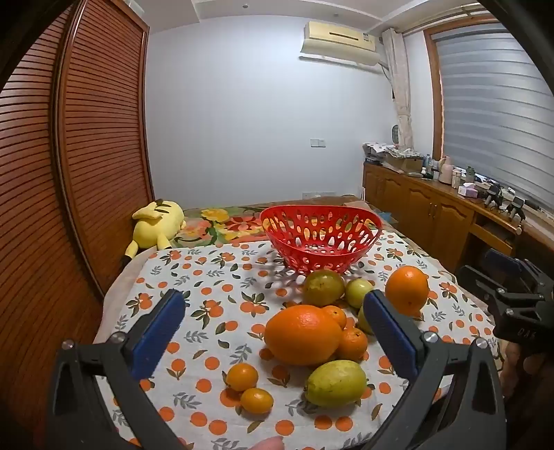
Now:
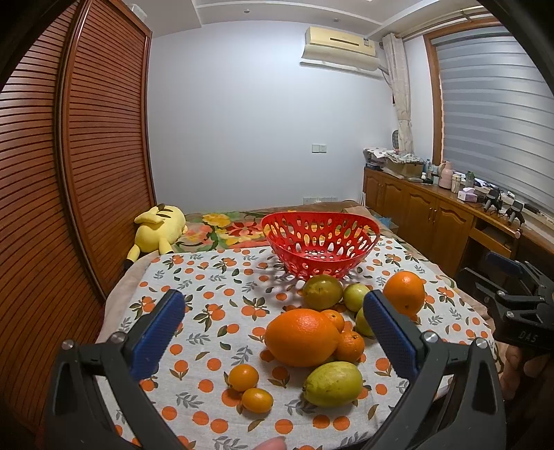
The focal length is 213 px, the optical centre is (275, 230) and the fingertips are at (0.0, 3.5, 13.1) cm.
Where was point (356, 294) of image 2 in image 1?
[358, 290]
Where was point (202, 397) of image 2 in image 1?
[200, 397]
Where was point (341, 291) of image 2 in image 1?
[343, 287]
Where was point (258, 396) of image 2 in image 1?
[258, 396]
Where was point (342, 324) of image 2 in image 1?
[344, 320]
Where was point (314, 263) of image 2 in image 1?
[315, 258]
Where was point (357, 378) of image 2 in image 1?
[360, 377]
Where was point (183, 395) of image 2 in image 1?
[180, 395]
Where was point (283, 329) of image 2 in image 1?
[283, 326]
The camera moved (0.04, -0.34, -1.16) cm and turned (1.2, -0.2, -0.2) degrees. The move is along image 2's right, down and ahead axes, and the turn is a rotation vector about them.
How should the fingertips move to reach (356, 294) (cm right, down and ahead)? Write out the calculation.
Same point in image 1: (358, 290)
Lens distortion: small
Corrected for the turn = (358, 290) rotated by (-1.2, 0.2, 0.2) degrees = (359, 295)
Parallax in x = 359 − 356 = 3 px, too small to triangulate
Depth by eye ≈ 32.1 cm
Right of the camera ≈ 13.3 cm
Down from the camera ≈ 10.6 cm
From the fingertips = (right, down, depth) − fingertips = (13.3, 10.6, 32.1) − (0.0, 3.5, 13.1) = (13.3, 7.1, 19.0) cm
Between the fingers? no
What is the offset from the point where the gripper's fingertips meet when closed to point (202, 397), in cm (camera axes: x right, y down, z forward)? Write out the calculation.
Same point in image 1: (200, 397)
Lens distortion: too large to triangulate
Depth by eye ≈ 19.3 cm
Right of the camera ≈ -9.1 cm
Down from the camera ≈ 21.0 cm
From the fingertips = (right, down, depth) − fingertips = (-9.1, 21.0, 19.3) − (0.0, 3.5, 13.1) = (-9.1, 17.5, 6.2) cm
Between the fingers? no
